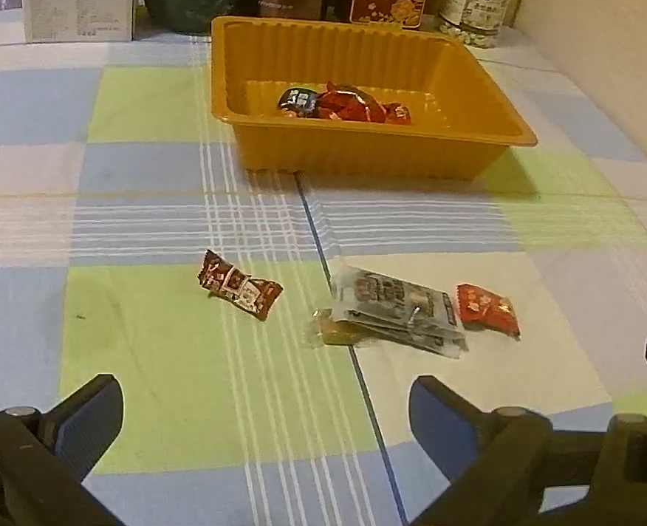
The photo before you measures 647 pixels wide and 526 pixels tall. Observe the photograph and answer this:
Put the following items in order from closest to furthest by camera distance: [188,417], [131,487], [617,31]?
[131,487], [188,417], [617,31]

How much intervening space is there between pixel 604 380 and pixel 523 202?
0.190 m

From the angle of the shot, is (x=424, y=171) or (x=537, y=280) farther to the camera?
(x=424, y=171)

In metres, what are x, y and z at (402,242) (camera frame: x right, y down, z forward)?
(0.060, -0.015, 0.415)

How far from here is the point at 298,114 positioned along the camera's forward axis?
473 mm

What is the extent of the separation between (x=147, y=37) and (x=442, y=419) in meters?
0.608

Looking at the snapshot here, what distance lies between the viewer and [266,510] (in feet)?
0.844

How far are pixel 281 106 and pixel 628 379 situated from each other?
0.371m

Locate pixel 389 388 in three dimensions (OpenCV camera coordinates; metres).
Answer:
(0.040, 0.075, 0.323)

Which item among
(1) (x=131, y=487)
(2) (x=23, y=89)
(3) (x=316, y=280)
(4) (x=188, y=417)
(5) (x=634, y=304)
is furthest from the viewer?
(2) (x=23, y=89)

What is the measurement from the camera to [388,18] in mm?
685

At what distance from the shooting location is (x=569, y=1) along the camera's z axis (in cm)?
70.1

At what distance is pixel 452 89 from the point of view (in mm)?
553

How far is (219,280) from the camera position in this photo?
0.342m

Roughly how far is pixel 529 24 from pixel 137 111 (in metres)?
0.655

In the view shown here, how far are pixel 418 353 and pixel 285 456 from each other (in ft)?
0.365

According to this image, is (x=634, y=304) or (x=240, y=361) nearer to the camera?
(x=240, y=361)

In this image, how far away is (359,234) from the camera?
16.36 inches

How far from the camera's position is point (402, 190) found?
461 millimetres

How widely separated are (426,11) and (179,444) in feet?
2.425

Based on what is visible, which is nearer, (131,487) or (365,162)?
(131,487)

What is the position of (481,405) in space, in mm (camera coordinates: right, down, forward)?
(98, 88, 323)

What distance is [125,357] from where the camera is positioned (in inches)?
11.92
